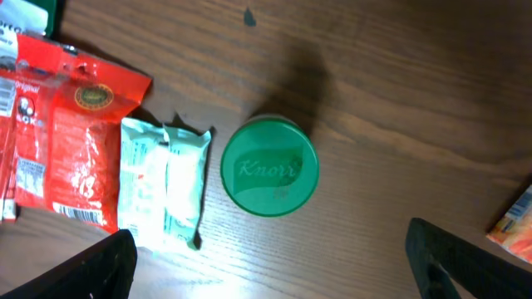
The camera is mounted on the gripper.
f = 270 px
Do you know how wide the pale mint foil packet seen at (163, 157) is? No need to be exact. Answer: roughly 7 cm
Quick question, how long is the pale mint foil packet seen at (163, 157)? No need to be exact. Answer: roughly 12 cm
